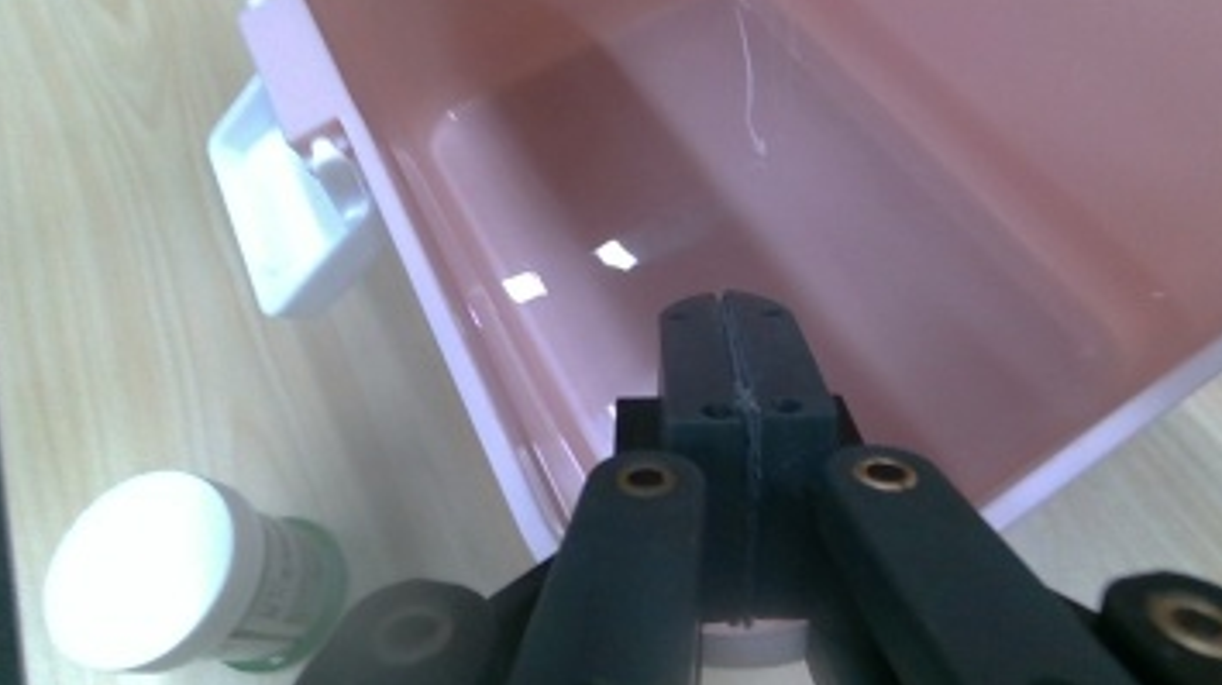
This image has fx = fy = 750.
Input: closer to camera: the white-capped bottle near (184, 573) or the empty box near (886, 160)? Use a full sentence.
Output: In this photo, of the white-capped bottle near (184, 573) and the empty box near (886, 160), the one closer to the camera is the white-capped bottle.
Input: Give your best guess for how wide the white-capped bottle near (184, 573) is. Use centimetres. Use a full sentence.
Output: Edge to edge, the white-capped bottle near (184, 573) spans 3.7cm.
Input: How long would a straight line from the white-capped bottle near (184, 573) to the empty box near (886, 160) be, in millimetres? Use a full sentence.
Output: The white-capped bottle near (184, 573) and the empty box near (886, 160) sit about 222mm from each other.
